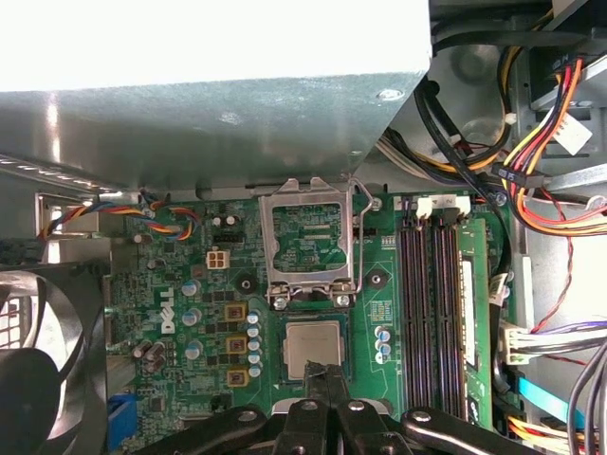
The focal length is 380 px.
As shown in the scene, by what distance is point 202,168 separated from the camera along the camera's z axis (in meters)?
0.171

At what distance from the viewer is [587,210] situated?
19.0 centimetres

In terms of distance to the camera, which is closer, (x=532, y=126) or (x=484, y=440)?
(x=484, y=440)

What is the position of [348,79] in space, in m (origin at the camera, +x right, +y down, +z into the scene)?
(0.010, -0.033, 0.081)

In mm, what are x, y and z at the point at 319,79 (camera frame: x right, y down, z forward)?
(3, -33, 81)

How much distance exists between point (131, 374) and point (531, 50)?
0.303 m

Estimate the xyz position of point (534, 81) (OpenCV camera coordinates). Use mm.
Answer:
(138, -90, 222)

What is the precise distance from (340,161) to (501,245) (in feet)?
0.384

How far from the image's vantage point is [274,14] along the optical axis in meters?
0.078

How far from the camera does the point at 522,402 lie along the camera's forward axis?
21.4 centimetres

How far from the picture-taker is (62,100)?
8.6 cm

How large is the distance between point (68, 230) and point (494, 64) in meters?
0.266

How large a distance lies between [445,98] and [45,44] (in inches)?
8.48

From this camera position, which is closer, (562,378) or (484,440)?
(484,440)

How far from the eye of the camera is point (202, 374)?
0.218m

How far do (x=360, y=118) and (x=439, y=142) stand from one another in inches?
4.48

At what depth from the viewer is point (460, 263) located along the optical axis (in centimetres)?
20.6

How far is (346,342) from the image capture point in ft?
0.704

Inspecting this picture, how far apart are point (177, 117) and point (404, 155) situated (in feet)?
0.458

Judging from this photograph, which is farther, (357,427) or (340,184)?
(340,184)

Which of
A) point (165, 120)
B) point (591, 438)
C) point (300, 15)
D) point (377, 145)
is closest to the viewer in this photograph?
point (300, 15)

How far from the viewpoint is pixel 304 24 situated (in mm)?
78

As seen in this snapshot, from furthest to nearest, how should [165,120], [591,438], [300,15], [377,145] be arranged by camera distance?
[377,145] → [591,438] → [165,120] → [300,15]
